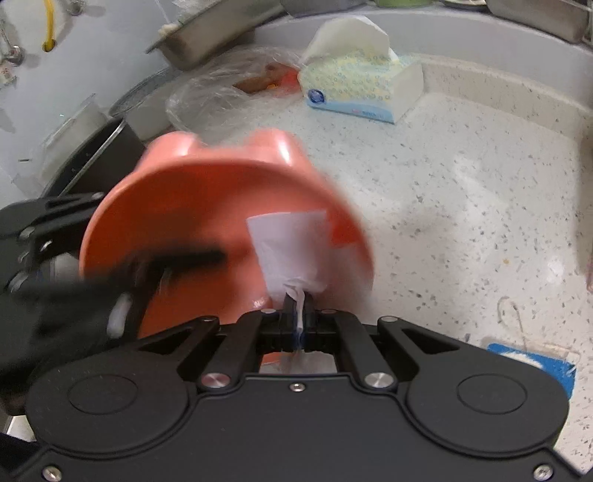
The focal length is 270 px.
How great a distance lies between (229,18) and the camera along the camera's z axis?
0.365 meters

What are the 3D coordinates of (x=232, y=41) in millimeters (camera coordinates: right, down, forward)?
(-121, -352, 412)

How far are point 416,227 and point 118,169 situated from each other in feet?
1.006

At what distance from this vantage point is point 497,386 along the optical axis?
4.3 cm

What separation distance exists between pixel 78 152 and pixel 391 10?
1.668ft

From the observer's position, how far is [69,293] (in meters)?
0.077

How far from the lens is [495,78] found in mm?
205

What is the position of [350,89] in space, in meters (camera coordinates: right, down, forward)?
(0.056, -0.154, 0.267)

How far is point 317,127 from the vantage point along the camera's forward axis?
1.006ft

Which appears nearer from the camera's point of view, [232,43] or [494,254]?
[494,254]

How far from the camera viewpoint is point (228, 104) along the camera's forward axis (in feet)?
1.212

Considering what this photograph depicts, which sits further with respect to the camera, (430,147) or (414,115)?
(414,115)

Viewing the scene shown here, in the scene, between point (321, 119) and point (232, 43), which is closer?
point (321, 119)

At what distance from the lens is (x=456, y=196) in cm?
19.0

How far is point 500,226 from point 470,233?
2.7 cm

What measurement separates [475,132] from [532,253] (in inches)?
5.61

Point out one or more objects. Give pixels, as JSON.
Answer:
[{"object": "white paper tissue", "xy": [293, 252]}]

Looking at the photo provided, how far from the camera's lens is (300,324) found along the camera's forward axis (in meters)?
0.095
